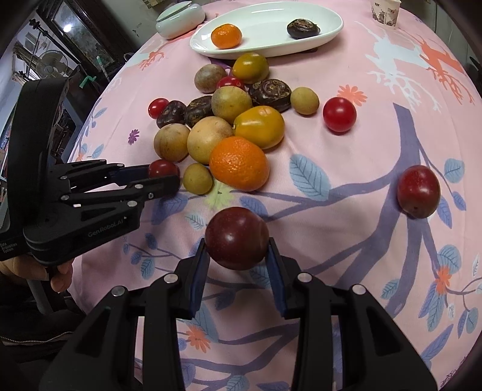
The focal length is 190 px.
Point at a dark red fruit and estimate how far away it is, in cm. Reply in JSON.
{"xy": [236, 236], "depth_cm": 9.6}
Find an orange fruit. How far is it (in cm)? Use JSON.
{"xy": [238, 163], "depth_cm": 12.4}
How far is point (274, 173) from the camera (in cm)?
15.1
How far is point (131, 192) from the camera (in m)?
0.117
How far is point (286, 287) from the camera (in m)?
0.070
